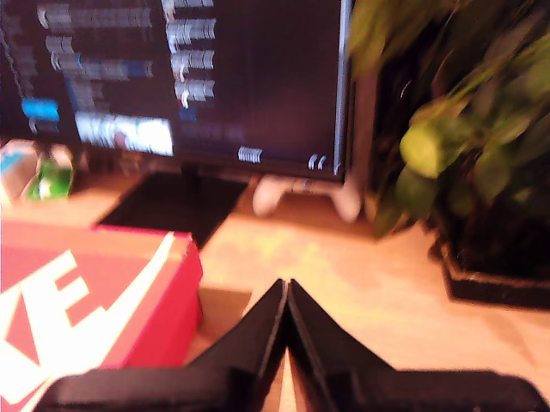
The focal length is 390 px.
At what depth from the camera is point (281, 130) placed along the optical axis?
0.422 metres

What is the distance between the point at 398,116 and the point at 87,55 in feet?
1.251

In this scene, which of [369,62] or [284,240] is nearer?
[369,62]

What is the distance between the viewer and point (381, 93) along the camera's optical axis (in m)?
0.499

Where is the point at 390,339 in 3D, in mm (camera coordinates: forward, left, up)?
(399, -112, -136)

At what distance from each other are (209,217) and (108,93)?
8.40 inches

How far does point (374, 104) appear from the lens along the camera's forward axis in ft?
1.639

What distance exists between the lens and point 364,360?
3.20 inches

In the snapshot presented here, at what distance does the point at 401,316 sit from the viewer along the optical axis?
1.387 ft

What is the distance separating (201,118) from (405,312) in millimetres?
315

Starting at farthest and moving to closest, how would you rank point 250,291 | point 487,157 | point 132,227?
point 132,227
point 250,291
point 487,157

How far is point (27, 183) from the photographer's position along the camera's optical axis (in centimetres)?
68.7

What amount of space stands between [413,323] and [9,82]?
59.2cm

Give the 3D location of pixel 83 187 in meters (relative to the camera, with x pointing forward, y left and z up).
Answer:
(0.681, 0.340, 0.032)

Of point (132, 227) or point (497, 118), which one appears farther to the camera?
point (132, 227)

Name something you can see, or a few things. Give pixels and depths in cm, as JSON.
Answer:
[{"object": "shoebox", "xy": [94, 275], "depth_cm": 34.5}]

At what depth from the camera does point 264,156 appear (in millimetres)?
446

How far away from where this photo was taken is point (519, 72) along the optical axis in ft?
1.074
